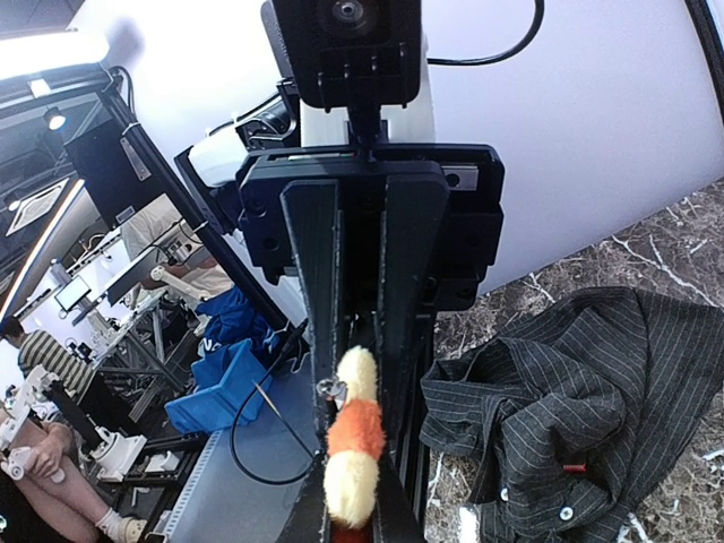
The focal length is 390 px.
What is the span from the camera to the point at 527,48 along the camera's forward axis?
1.589ft

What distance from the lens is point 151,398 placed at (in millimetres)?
3125

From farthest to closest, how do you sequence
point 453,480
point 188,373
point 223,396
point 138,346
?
1. point 188,373
2. point 138,346
3. point 223,396
4. point 453,480

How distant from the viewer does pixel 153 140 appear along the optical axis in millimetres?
677

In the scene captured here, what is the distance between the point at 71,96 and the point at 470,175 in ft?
2.382

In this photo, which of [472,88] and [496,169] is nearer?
[496,169]

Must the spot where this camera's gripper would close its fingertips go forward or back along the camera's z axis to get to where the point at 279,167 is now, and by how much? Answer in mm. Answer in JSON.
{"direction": "forward", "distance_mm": 46}

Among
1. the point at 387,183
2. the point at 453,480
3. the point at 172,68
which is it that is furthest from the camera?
the point at 172,68

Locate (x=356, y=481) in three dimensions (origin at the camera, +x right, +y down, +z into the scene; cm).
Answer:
(0.1, 4.1, 6.9)

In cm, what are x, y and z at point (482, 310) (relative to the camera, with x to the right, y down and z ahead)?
(21.8, 6.4, 62.2)

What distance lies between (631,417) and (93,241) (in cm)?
512.7

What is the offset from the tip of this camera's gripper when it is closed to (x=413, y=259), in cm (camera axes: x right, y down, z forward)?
(1.7, -5.6, 1.6)

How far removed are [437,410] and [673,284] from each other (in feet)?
1.196

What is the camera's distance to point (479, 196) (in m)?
0.146

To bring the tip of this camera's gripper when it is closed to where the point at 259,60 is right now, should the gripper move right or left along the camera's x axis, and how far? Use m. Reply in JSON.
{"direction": "left", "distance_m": 0.155}

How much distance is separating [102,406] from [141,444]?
1.863m

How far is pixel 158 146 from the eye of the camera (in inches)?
26.83

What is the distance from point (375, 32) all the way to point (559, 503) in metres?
0.350

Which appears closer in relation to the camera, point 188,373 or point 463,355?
point 463,355

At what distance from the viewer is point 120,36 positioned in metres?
0.571

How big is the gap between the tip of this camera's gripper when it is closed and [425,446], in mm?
421

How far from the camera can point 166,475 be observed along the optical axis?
706mm

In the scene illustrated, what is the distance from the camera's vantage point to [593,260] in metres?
0.545

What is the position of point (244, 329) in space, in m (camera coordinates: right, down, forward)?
(-0.242, 0.130, 0.851)

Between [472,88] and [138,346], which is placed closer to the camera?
[472,88]

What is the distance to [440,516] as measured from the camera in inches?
14.23

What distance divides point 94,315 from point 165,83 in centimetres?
301.2
